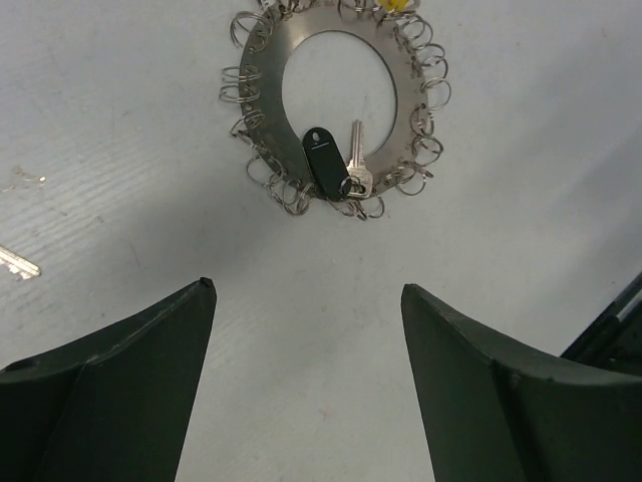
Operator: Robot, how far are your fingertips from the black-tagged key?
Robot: 12.6 cm
